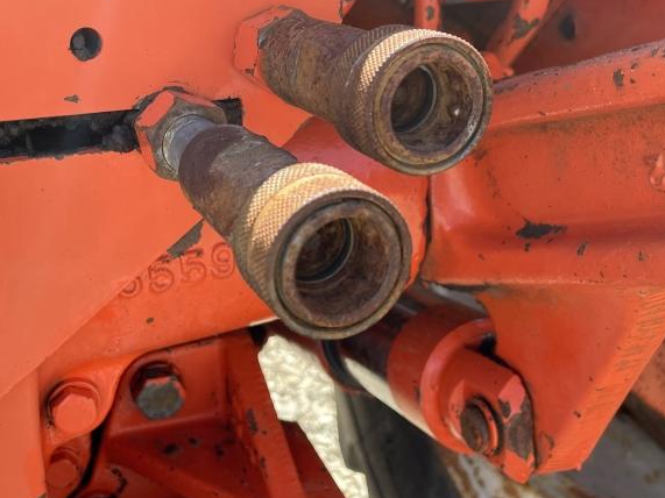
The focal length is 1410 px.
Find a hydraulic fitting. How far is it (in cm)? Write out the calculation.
Location: (282, 218)
Edge pixels: (146, 108), (389, 306)
Size in the image = √((389 − 146)² + (306 − 108)²) = 313 px
Real size ≈ 7.4 cm
Depth = focal length × real size / size in the image = 1410 × 7.4 / 313 = 33.3 cm
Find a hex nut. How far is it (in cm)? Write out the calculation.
Location: (164, 121)
Edge pixels: (141, 156), (195, 98)
Size in the image = √((195 − 141)² + (156 − 98)²) = 79 px
Real size ≈ 2.4 cm
Depth = focal length × real size / size in the image = 1410 × 2.4 / 79 = 42.8 cm
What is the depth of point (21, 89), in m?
0.435
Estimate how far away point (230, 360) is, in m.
0.610
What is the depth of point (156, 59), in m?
0.447
